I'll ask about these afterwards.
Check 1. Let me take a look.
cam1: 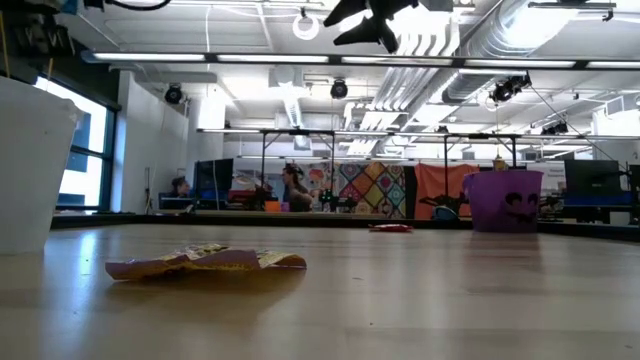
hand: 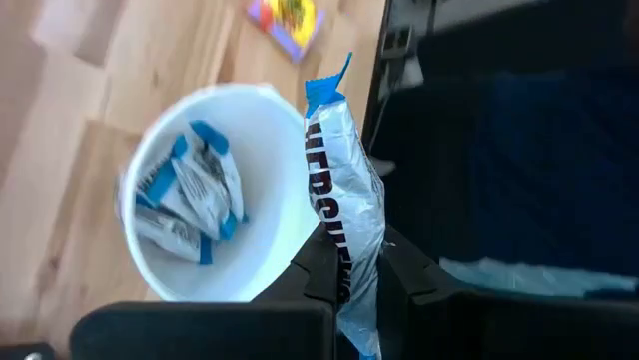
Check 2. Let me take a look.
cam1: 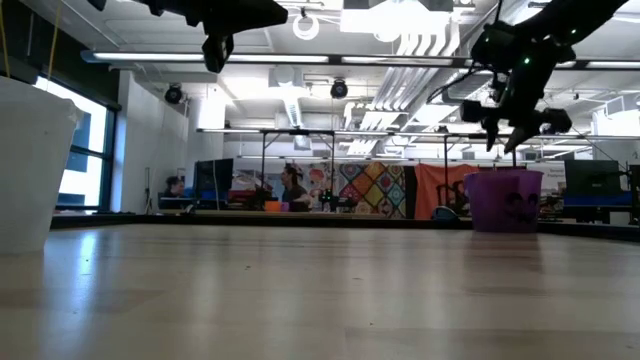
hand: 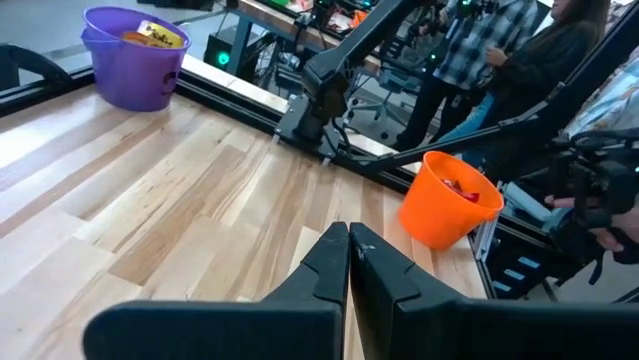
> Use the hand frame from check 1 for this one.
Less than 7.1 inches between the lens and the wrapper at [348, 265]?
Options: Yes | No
Yes
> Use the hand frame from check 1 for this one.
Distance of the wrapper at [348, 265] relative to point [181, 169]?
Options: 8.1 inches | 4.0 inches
8.1 inches
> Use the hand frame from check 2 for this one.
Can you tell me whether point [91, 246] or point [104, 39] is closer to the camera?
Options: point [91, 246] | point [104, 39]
point [91, 246]
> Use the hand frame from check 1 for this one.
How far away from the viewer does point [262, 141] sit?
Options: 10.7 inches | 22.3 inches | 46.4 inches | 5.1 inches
10.7 inches
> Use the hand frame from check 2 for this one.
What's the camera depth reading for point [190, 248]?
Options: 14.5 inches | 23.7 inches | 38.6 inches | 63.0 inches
14.5 inches
